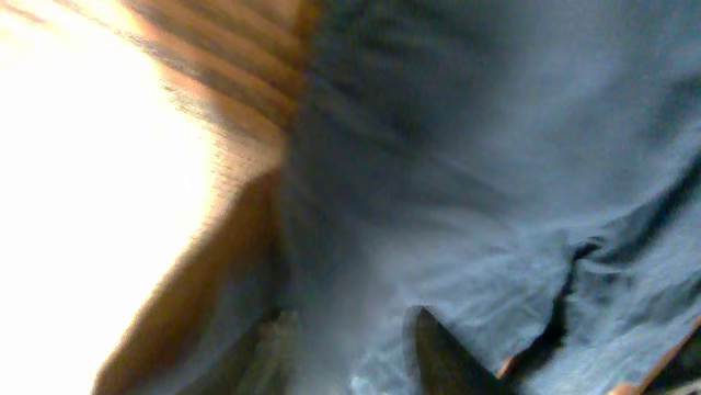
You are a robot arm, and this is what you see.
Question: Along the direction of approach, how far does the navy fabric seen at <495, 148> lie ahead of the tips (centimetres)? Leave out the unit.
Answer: 11.2

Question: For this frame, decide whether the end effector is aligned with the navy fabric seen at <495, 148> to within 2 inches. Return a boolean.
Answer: False

